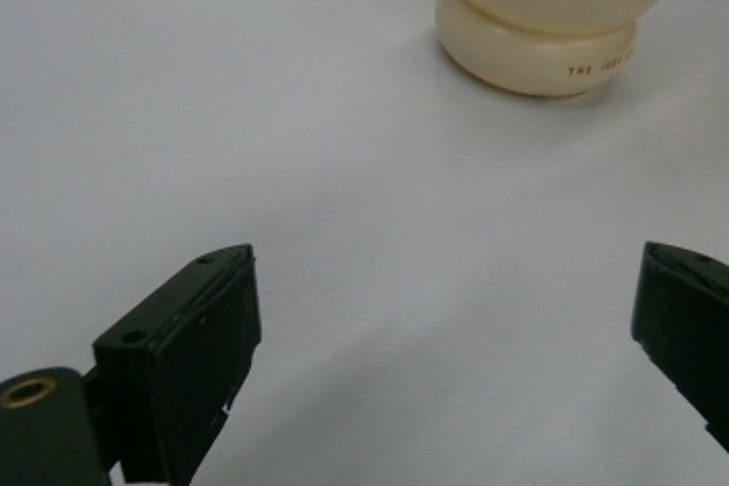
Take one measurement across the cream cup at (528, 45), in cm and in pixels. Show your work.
Real size ≈ 9.0 cm
Edges: (443, 45), (633, 45)
Apparent size = 633 - 443 = 190 px
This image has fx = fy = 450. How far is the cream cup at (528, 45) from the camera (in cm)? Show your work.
Distance from the camera = focal length * real size / apparent size = 450 * 9.0 / 190 = 21.3 cm
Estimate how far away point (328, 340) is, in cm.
14.1
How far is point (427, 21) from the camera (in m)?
0.262
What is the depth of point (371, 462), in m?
0.121
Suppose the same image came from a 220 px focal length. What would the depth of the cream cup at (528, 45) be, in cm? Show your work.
Distance from the camera = focal length * real size / apparent size = 220 * 9.0 / 190 = 10.4 cm
